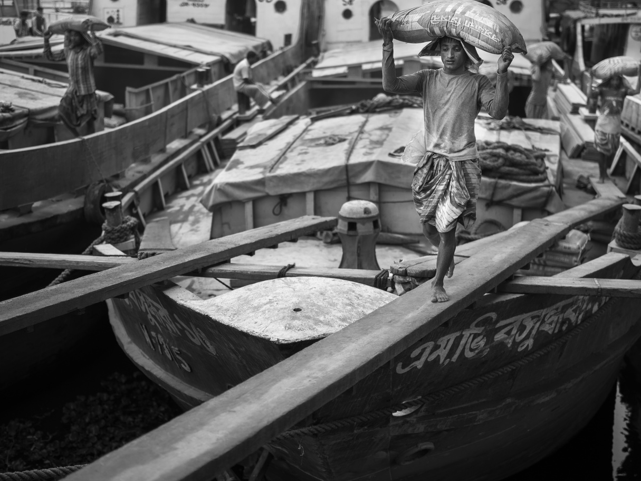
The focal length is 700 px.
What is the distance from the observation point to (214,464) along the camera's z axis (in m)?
2.50

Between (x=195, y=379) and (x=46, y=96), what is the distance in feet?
15.9

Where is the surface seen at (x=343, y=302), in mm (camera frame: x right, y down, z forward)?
(132, 363, 4098)

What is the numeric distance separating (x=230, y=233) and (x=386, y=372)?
3320 millimetres

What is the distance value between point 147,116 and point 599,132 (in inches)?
212

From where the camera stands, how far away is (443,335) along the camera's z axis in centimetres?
407

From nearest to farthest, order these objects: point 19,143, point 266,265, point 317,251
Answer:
point 266,265 < point 317,251 < point 19,143

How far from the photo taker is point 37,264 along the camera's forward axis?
4809 mm

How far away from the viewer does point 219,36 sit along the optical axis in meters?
14.8

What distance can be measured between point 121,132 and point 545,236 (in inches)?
192

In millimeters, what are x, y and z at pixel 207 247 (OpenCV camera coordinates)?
(-798, 49, 4967)

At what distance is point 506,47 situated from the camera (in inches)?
134

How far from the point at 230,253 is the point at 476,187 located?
1865 mm

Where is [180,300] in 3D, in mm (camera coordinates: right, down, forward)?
(-865, 371, 4353)

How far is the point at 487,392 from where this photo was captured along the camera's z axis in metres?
4.73

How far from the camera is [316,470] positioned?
14.3 ft

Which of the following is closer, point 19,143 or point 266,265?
point 266,265

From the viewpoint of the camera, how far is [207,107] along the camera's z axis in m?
10.4

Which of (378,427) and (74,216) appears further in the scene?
(74,216)

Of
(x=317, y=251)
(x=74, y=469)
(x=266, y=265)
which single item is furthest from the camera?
(x=317, y=251)

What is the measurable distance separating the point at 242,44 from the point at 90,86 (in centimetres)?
668

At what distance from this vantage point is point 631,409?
24.4ft
